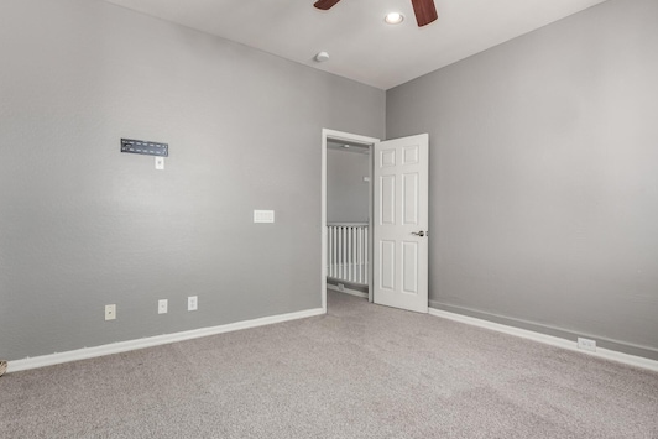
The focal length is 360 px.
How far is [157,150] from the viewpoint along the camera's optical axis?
10.5ft

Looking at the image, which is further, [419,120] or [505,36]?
[419,120]

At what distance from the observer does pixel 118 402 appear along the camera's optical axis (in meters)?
2.20

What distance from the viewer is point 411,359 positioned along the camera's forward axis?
9.18 feet

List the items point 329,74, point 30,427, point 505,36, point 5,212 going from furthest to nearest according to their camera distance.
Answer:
point 329,74, point 505,36, point 5,212, point 30,427

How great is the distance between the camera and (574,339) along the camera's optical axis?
9.78ft

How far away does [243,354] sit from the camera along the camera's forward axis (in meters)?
2.96

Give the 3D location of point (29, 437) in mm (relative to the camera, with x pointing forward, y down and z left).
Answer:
(1860, 1055, 1450)

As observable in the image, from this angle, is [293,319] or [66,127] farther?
[293,319]

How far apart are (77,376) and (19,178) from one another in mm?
1444

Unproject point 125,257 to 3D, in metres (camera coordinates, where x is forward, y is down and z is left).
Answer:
(3.07, 0.31, 1.66)

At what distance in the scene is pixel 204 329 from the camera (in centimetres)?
346

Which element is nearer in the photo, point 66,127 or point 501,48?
point 66,127

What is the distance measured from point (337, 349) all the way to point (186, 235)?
1688 millimetres

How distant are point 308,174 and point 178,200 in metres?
1.43

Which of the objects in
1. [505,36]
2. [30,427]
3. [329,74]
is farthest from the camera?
[329,74]

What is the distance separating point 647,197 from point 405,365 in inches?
87.2

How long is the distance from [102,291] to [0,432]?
3.92 ft

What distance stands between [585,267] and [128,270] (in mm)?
3818

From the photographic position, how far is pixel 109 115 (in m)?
3.00

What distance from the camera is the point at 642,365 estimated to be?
2593 mm

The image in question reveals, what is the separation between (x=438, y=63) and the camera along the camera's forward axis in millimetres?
3969

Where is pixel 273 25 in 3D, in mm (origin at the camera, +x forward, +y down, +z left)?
(3272, -1766, 493)
